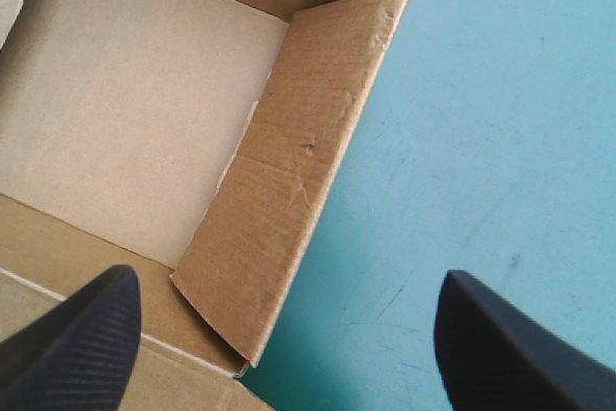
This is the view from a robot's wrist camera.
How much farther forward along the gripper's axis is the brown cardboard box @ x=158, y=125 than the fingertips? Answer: About 8.7 inches along the axis.
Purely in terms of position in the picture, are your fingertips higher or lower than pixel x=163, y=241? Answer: In the picture, the fingertips appear lower than pixel x=163, y=241.
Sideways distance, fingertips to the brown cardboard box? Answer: Should be 3.3 inches to the left.
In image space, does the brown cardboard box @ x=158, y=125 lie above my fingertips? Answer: Yes.
